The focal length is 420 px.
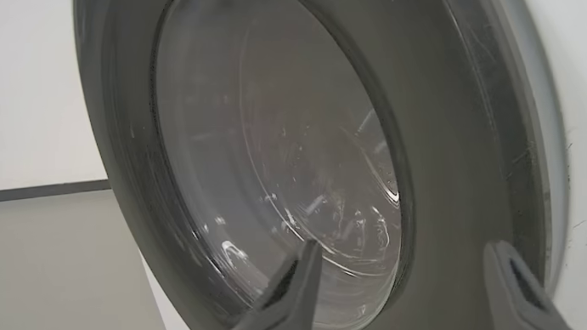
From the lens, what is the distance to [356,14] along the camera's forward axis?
207mm

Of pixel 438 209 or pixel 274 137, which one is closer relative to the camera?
pixel 438 209

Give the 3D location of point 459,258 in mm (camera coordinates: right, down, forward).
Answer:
(85, 49, 205)

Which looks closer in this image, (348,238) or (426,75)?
(426,75)

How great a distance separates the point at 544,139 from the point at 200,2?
27.9 centimetres

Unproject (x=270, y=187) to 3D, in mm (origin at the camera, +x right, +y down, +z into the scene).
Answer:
(-22, 24, 437)

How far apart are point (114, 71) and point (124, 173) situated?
10.4 centimetres

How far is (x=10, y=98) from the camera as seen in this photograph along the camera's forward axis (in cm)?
163.5

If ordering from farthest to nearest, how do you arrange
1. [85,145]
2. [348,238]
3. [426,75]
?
[85,145]
[348,238]
[426,75]

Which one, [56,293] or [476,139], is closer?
[476,139]

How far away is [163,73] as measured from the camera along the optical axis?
0.414 meters

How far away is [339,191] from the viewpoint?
1.182ft

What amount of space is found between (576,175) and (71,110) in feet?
5.746

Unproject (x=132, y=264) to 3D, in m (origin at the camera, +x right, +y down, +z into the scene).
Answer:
(-0.398, 0.256, 1.157)

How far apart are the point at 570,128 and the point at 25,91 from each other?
1.794m

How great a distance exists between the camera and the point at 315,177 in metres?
0.383

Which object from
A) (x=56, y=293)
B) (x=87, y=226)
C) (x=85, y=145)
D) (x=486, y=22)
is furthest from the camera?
(x=85, y=145)

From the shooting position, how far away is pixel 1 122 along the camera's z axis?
5.428ft

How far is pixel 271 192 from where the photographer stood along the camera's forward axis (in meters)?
0.437

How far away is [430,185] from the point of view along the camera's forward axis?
0.208m

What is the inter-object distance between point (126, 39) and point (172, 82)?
0.049 meters

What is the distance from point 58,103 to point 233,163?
1.435 meters

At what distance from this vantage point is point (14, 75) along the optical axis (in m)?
1.615
